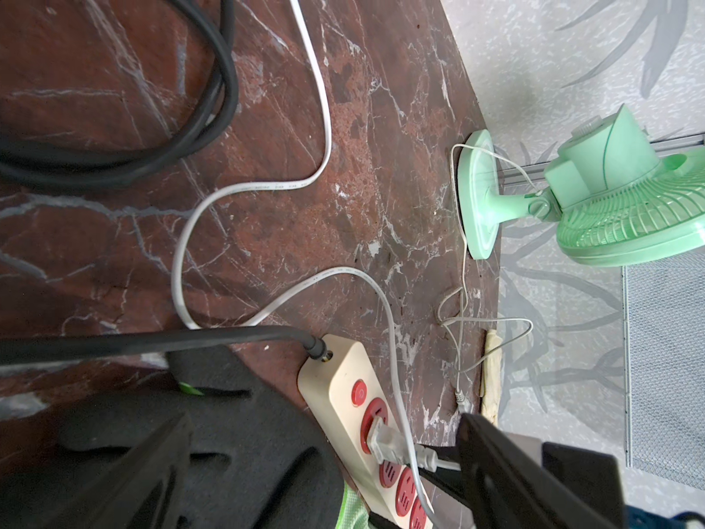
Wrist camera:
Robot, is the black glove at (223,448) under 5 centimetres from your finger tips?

no

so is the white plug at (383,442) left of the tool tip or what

no

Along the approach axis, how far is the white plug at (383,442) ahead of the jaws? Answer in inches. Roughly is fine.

Roughly 3 inches ahead of the tips.

